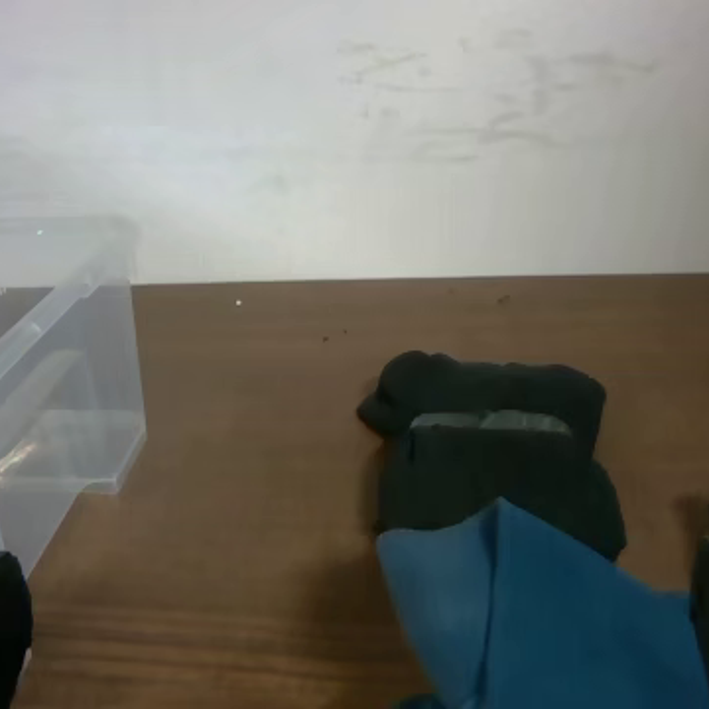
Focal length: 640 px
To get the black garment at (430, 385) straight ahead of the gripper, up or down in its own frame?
down

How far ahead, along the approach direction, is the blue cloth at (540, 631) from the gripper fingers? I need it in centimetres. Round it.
7

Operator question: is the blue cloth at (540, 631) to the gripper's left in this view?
No

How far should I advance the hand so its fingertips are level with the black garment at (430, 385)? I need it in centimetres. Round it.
29

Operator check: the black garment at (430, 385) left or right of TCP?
right

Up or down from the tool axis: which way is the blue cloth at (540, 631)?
down

